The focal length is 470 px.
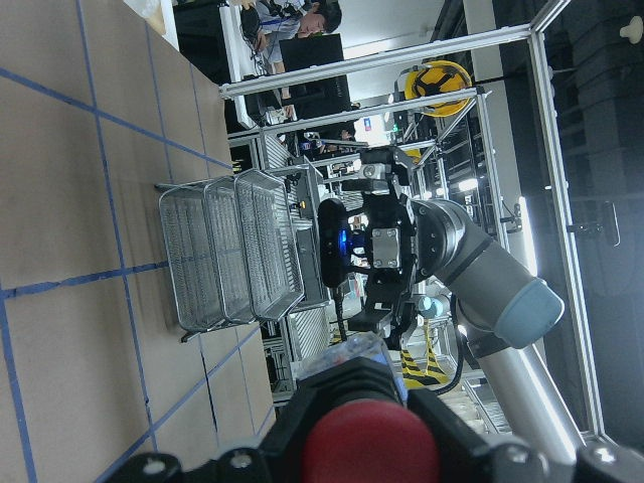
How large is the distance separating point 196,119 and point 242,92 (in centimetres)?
27.9

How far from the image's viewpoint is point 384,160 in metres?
0.339

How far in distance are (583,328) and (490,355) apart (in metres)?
0.960

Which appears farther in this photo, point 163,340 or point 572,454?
point 163,340

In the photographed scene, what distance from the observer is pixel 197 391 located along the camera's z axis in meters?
0.893

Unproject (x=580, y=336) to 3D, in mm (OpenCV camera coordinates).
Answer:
(746, 272, 1362)

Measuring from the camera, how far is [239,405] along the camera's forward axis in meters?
1.123

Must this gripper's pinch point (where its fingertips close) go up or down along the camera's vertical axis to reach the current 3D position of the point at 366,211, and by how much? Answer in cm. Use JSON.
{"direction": "up", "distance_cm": 8.1}

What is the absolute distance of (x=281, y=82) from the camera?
1.358 m

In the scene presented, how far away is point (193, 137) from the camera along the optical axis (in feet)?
3.624

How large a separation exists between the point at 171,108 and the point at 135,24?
0.174 meters

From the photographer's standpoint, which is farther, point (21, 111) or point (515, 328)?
point (21, 111)

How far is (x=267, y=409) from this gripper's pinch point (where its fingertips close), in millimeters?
1285

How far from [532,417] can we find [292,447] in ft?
1.777

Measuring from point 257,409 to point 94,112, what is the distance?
871mm

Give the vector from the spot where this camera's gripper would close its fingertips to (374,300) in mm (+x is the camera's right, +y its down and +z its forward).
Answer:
(24, -15, 183)

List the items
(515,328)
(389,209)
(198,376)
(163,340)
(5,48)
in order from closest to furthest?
(389,209) → (515,328) → (5,48) → (163,340) → (198,376)

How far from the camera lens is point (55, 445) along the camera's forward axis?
1.647ft

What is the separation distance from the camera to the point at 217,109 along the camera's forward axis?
4.420 ft

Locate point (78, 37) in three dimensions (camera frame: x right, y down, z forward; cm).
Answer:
(-35.6, -29.8, 67.4)

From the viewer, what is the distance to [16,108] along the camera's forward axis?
0.524 meters

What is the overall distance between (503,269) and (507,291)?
0.024 meters

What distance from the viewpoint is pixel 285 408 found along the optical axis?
0.134 metres

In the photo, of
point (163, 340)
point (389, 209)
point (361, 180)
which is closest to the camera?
point (361, 180)

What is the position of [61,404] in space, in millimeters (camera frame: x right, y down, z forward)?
(-295, 180, 523)

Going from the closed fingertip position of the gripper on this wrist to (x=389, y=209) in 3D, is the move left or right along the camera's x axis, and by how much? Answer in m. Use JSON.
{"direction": "right", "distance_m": 0.036}

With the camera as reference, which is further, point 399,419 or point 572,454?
point 572,454
